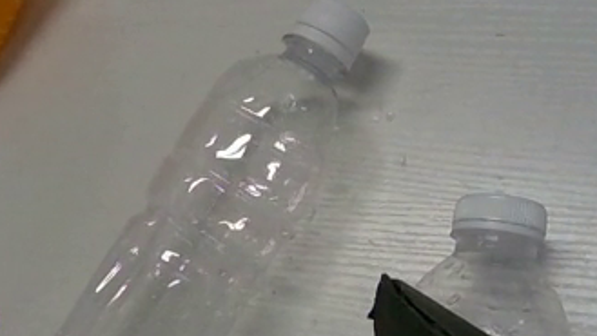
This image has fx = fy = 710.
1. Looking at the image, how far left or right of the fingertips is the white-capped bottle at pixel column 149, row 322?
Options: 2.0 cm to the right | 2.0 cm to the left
2.0 cm to the left
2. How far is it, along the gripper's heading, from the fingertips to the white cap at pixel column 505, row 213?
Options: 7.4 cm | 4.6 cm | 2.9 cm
7.4 cm
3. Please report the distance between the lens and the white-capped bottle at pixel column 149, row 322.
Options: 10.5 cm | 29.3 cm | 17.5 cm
29.3 cm
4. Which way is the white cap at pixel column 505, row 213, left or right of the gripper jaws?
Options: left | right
right
